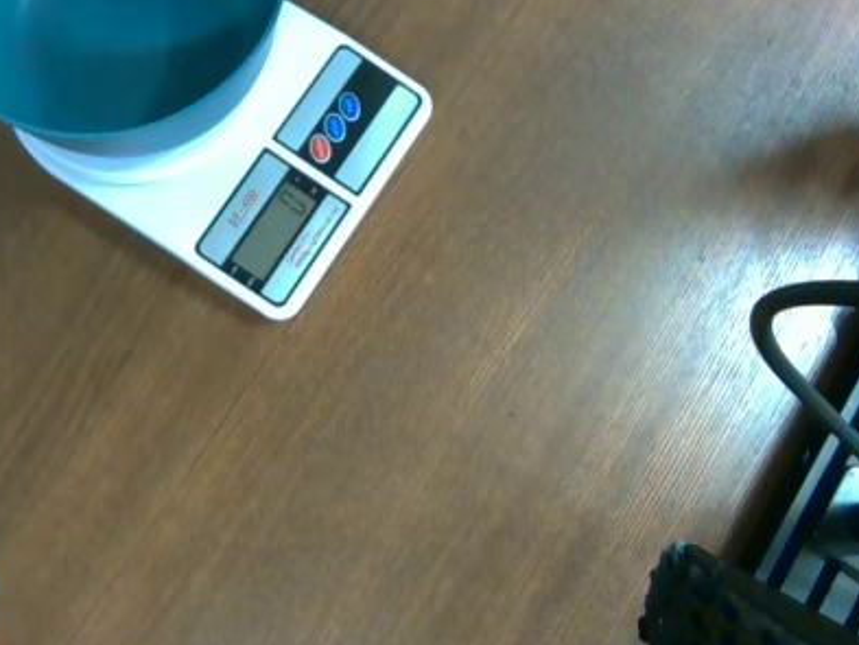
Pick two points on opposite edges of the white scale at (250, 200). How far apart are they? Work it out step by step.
True size: about 15.2 cm
Edge pixels: (150, 237), (301, 10)
Apparent size = sqrt((301 - 150)^2 + (237 - 10)^2) = 273 px
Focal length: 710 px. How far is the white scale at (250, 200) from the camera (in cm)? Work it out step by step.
Depth = focal length * true size / apparent size = 710 * 15.2 / 273 = 39.5 cm
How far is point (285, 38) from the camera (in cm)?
39.0
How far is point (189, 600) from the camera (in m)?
0.36
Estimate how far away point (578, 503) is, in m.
0.37
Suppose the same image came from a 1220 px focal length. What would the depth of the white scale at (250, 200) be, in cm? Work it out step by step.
Depth = focal length * true size / apparent size = 1220 * 15.2 / 273 = 67.9 cm
